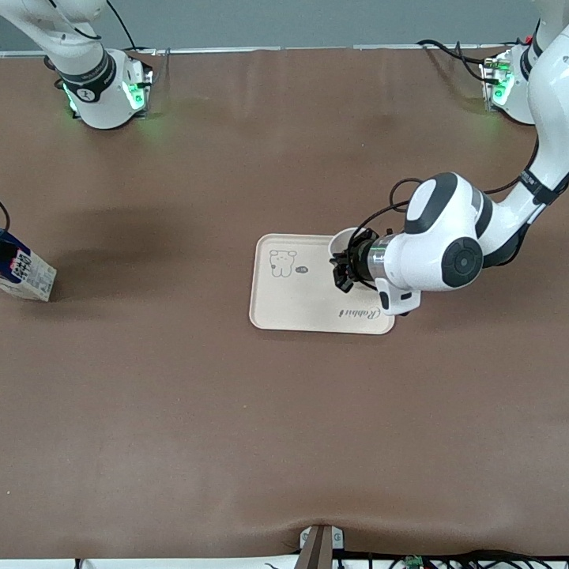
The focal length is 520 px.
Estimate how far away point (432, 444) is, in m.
1.011
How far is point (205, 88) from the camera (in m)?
1.314
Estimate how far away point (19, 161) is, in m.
1.255
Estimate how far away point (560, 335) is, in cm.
108.3
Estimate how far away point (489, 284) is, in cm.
112.9
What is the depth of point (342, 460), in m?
1.003
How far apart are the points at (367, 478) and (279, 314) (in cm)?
37.2
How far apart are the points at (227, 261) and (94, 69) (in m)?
0.506
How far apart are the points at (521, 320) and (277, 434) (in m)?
0.557
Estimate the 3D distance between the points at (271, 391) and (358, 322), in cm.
23.0
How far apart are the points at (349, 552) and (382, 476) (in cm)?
14.5
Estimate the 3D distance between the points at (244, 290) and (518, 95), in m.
0.780
